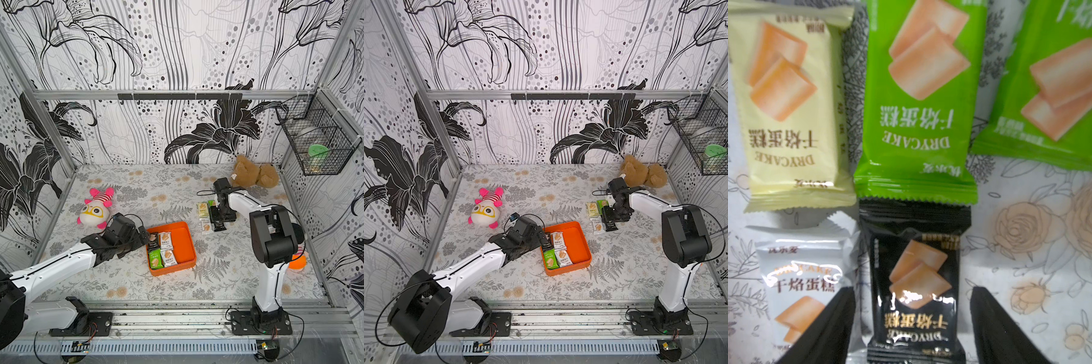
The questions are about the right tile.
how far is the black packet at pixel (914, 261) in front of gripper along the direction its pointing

0.8cm more.

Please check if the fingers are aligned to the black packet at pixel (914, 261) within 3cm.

Yep.

